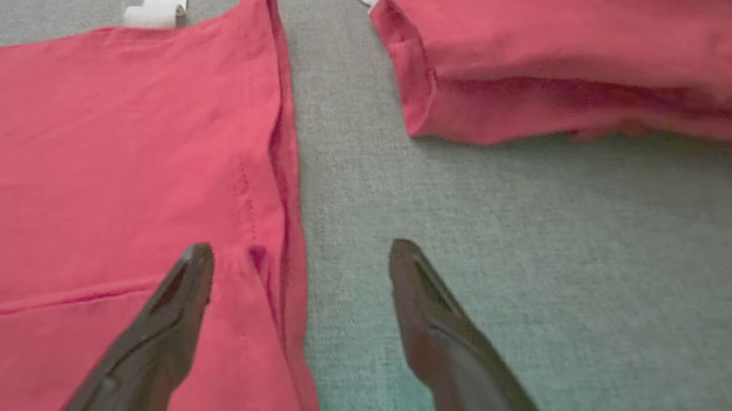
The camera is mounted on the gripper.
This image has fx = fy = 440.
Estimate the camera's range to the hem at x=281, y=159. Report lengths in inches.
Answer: approx. 6.5 in
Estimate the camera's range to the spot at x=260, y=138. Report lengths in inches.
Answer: approx. 6.5 in
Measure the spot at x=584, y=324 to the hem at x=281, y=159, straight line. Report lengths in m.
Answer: approx. 0.116 m
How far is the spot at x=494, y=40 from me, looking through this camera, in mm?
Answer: approx. 154 mm
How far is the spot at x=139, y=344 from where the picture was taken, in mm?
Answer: approx. 69 mm
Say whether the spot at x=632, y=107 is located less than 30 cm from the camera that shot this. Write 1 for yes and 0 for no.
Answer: 1
